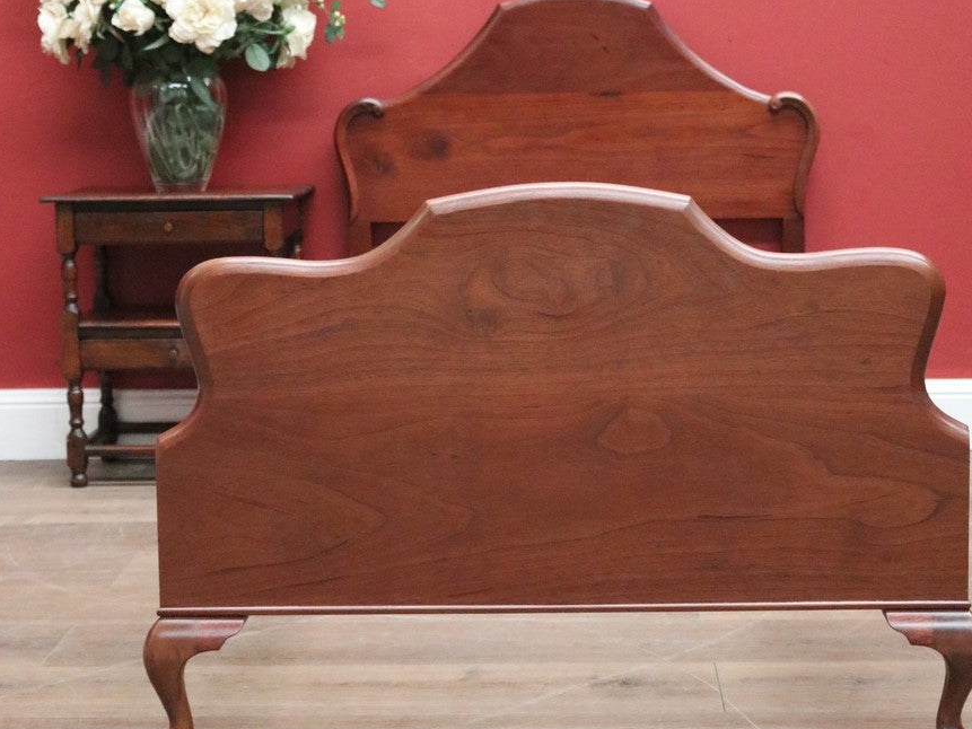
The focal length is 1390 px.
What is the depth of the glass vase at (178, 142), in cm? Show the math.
Edge pixels: (178, 80), (178, 193)
True size ≈ 25.5 cm
Size in pixels = 193 - 80 = 113 px
Distance = focal length · true size / size in pixels = 1390 · 25.5 / 113 = 313.7 cm
